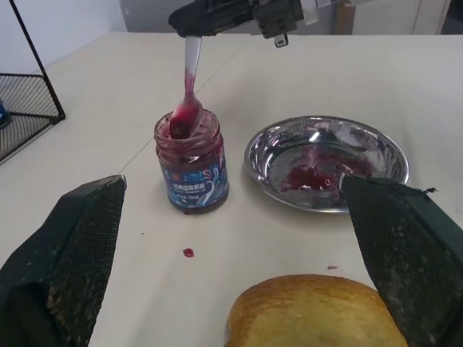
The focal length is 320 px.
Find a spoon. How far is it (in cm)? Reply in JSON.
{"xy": [184, 121], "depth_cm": 24.9}
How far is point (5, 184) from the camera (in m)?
0.356
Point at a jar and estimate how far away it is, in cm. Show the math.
Pixel: (193, 161)
Endpoints: (160, 166), (224, 158)
Span in the image = √((224 − 160)² + (166 − 158)²) = 64 px
True span ≈ 5.3 cm
Depth = focal length × true span ÷ span in the image = 320 × 5.3 ÷ 64 = 26.5 cm
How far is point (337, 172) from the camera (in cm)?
29.8
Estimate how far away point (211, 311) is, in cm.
21.2
